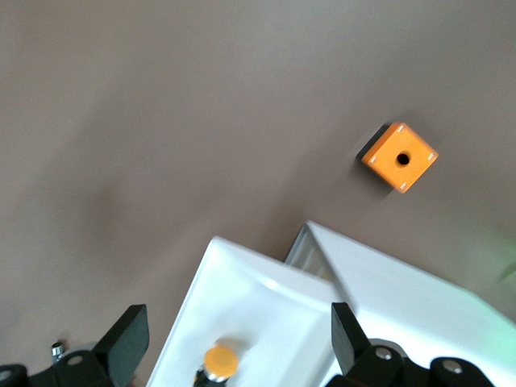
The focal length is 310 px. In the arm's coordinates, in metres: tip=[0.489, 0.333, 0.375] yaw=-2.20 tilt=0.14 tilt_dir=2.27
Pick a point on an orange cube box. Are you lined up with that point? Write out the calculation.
Orange cube box: at (397, 153)
Where the gripper would land: (258, 174)
Gap right in the image ≈ 0.207 m
Gap up in the image ≈ 0.039 m
Image right, in the arm's axes = (cos(yaw), sin(yaw)) = (cos(-2.20), sin(-2.20)) = (-0.589, -0.808)
Image up, in the arm's axes = (-sin(yaw), cos(yaw)) = (0.808, -0.589)
Move = gap right * image right + gap up * image up = 0.207 * (-0.589, -0.808) + 0.039 * (0.808, -0.589) = (-0.090, -0.190) m
New position = tip + move = (0.489, 0.333) + (-0.090, -0.190) = (0.399, 0.143) m
Length of the move = sqrt((-0.090)^2 + (-0.190)^2) = 0.210 m
Lined up (within 0.02 m)? 0.210 >= 0.02, so no
